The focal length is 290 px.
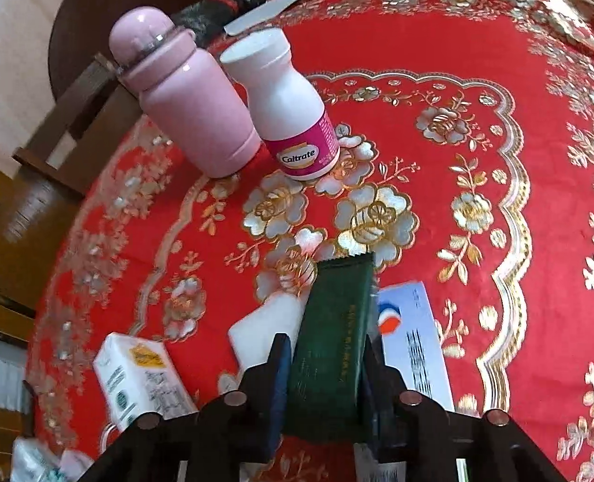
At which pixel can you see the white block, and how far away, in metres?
(265, 326), 0.139 metres

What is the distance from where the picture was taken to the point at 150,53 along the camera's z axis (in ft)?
0.484

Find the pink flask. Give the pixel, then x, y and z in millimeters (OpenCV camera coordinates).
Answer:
(191, 110), at (-79, -98, 190)

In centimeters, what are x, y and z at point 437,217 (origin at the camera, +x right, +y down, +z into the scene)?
(8.6, -1.6, 16.5)

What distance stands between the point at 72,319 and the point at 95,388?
0.359ft

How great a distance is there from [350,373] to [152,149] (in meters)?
0.384

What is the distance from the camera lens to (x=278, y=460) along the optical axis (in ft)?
0.428

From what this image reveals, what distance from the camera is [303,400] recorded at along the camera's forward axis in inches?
3.52

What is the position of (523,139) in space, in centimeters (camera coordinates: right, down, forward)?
(17.4, -8.6, 16.7)

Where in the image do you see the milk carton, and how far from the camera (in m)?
(139, 381), 0.138 m

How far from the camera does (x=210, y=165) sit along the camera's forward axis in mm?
243

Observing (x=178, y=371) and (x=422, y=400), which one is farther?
(x=178, y=371)

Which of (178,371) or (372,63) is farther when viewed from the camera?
(372,63)

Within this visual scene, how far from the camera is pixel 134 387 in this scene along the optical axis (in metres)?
0.131

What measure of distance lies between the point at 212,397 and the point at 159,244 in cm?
14.9

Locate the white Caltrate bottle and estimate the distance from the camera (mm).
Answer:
(287, 106), 162 mm

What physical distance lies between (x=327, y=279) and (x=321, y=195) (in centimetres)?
9.0

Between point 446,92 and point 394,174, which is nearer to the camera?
point 394,174

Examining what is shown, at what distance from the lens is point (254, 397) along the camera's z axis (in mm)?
77

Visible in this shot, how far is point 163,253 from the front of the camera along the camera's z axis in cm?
24.1

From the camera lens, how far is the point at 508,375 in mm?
109

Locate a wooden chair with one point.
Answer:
(54, 162)
